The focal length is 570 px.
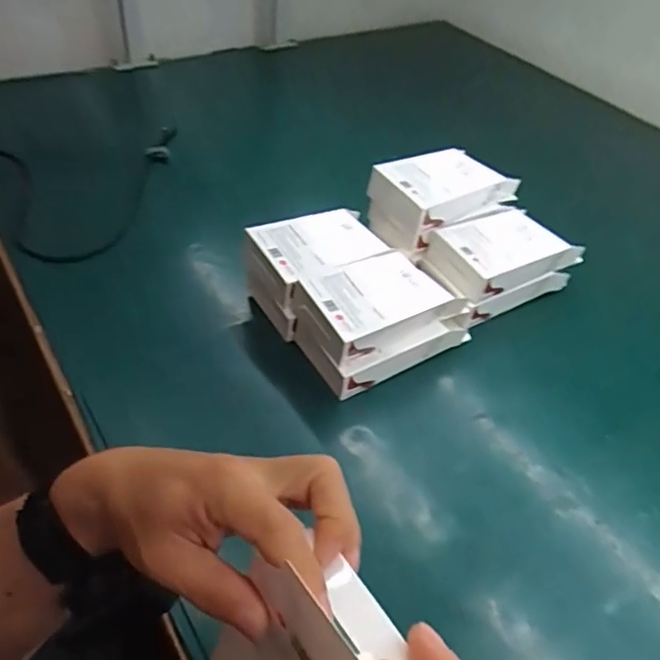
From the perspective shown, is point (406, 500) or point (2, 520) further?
point (406, 500)

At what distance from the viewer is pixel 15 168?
86.7cm

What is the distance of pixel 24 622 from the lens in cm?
34.3

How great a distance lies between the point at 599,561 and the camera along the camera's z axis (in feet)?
1.578

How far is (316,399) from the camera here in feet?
1.976

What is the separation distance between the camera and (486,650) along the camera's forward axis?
1.384ft

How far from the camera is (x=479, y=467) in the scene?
53.0 centimetres

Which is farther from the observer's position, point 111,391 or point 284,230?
point 111,391

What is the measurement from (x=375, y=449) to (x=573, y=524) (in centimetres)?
18.7

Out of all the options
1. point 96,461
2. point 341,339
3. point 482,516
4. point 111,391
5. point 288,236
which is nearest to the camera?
point 96,461

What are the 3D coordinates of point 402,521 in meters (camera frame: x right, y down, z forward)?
(0.062, 0.164, 0.483)

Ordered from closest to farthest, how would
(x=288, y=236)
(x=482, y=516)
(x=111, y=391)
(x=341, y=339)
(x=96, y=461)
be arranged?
(x=96, y=461), (x=482, y=516), (x=341, y=339), (x=288, y=236), (x=111, y=391)

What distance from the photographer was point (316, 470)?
11.43 inches

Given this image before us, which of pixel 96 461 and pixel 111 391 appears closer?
pixel 96 461

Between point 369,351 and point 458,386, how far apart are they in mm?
115

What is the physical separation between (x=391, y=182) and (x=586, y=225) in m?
0.385

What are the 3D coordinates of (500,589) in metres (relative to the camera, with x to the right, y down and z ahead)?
(0.137, 0.207, 0.452)

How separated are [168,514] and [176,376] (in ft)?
1.379

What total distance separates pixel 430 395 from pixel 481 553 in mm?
173

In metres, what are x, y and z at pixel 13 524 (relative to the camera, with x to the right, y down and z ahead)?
(-0.187, 0.115, 0.334)

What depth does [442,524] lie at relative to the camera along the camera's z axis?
0.485 meters

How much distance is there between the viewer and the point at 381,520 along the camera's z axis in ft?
1.577

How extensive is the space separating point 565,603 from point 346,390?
0.263 meters
